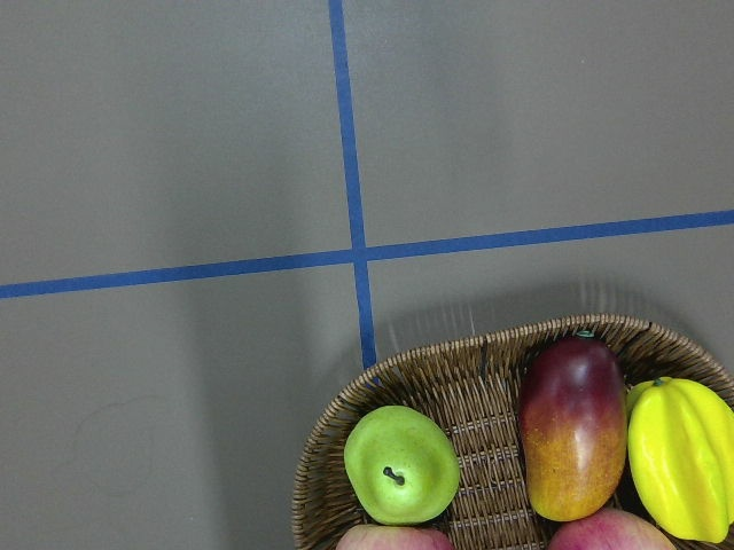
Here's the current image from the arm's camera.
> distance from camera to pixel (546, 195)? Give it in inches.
Close to 15.1 in.
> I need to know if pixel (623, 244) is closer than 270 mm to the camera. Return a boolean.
False
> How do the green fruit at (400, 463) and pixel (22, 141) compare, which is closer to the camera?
I'd say the green fruit at (400, 463).
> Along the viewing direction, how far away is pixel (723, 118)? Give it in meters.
Approximately 0.378 m.
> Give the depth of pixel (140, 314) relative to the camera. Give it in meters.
That's 0.398 m.
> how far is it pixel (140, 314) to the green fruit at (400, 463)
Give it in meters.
Somewhere around 0.224 m.
